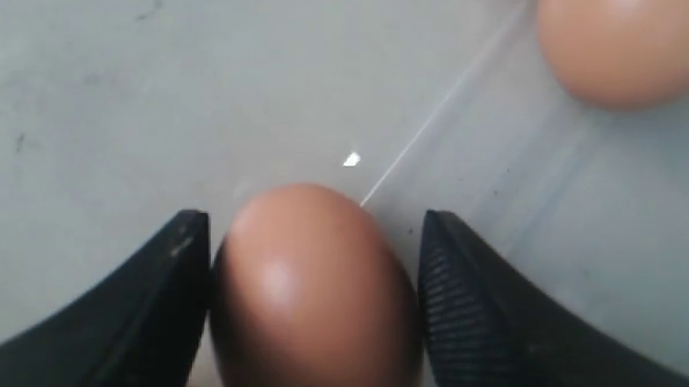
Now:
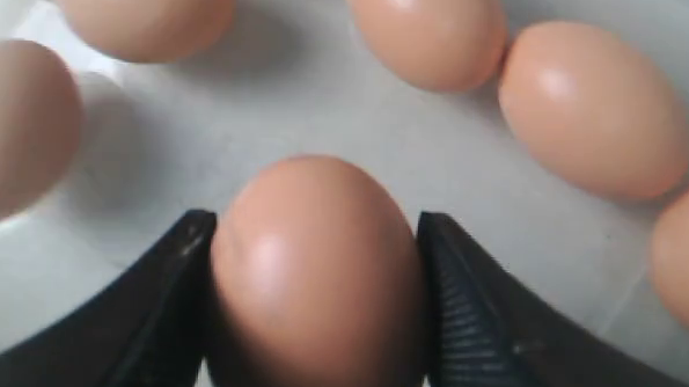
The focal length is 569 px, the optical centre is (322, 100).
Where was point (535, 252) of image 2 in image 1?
[464, 76]
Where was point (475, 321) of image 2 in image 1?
on the gripper
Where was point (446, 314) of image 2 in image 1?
on the gripper
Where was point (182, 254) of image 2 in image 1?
on the gripper
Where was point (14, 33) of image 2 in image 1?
out of view
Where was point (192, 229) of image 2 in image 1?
on the gripper
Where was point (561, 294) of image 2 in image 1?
[483, 130]
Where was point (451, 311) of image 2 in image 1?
on the gripper
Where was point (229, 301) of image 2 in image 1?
moved
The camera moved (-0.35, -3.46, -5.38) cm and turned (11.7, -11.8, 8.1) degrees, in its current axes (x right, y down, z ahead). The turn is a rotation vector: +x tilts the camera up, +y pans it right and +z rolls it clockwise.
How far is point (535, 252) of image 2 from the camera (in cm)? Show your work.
Match in image 1: (464, 76)
Lens distortion: small
Corrected for the turn = (464, 76) rotated by (-11.7, 11.8, -8.1) degrees = (602, 165)
Disparity in y = 165 - 252 = -87 px
Pixels from centre = 165 - 100 = 65 px
Depth = (focal length · move down - pixels from centre · move ahead) / disparity = (569 · (-3.46) - 65 · (-5.38)) / (-87) = (-1968.74 - (-349.7)) / (-87) = -1619.04 / (-87) = 18.6 cm
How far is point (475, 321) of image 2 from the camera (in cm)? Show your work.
Match in image 1: it moves with the camera, so can't triangulate
Depth ≈ 8.4 cm
